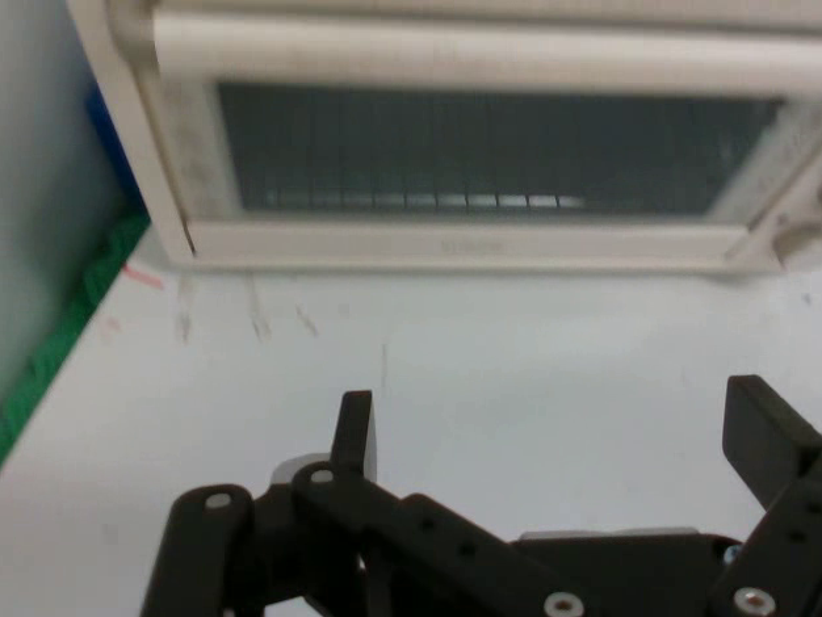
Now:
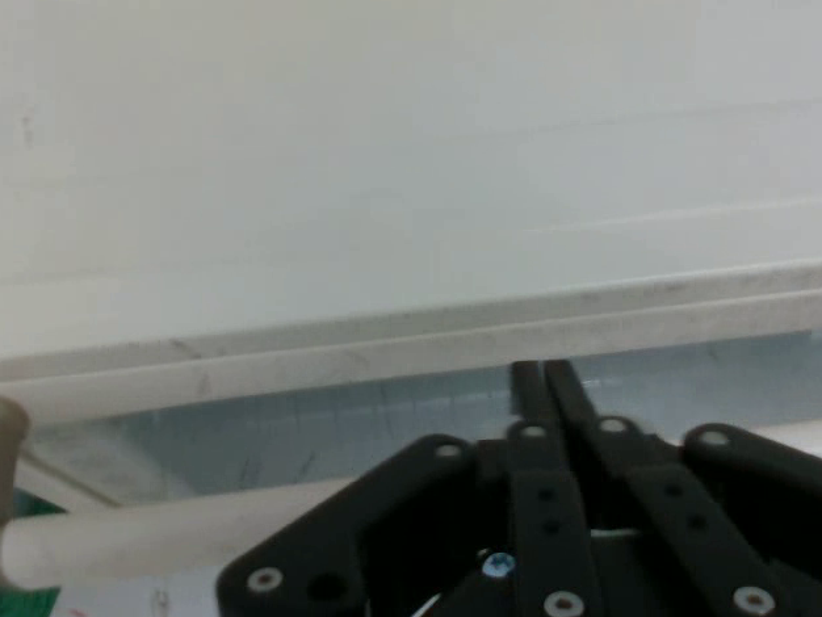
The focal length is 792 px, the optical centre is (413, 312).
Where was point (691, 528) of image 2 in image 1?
on the gripper
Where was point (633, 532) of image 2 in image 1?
on the gripper
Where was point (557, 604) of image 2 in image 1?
on the gripper
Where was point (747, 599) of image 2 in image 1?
on the gripper
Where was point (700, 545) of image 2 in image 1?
on the gripper
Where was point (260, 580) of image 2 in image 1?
on the gripper
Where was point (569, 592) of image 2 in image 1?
on the gripper
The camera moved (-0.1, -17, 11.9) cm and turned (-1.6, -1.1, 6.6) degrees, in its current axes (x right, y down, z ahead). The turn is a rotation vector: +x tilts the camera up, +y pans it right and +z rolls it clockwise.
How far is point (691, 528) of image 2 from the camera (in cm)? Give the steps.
Match in image 1: it moves with the camera, so can't triangulate
Depth by eye ≈ 10.8 cm
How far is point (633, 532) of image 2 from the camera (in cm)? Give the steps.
Match in image 1: it moves with the camera, so can't triangulate
Depth by eye ≈ 11.9 cm
